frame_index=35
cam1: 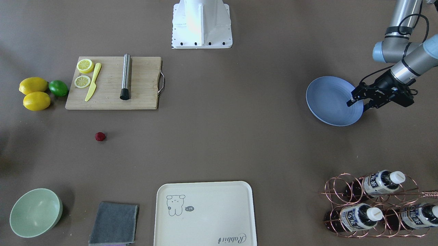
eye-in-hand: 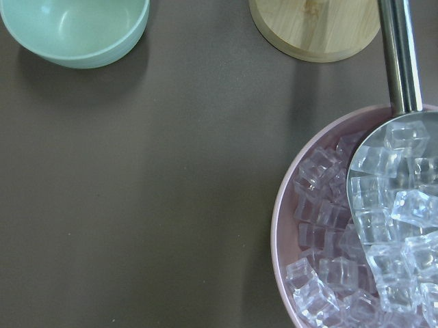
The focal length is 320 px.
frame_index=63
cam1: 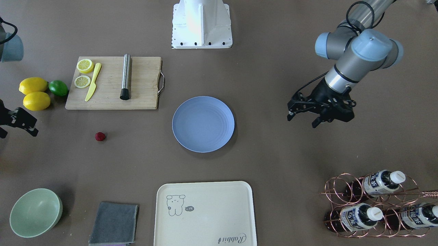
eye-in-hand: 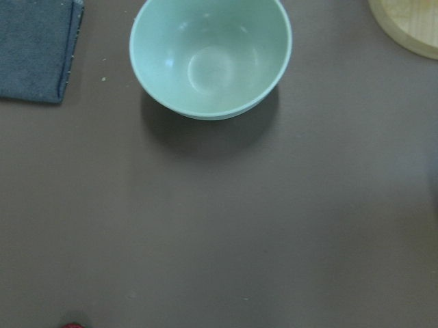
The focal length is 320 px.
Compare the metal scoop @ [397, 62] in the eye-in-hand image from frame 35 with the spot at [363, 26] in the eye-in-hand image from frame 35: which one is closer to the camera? The metal scoop @ [397, 62] in the eye-in-hand image from frame 35
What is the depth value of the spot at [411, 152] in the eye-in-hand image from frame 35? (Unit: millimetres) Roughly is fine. 232 mm
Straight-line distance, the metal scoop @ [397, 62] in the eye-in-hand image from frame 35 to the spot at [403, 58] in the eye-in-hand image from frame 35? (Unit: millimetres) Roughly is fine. 4 mm
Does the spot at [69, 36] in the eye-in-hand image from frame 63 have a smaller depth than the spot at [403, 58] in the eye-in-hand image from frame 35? No
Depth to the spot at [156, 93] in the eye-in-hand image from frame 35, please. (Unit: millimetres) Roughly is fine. 332 mm
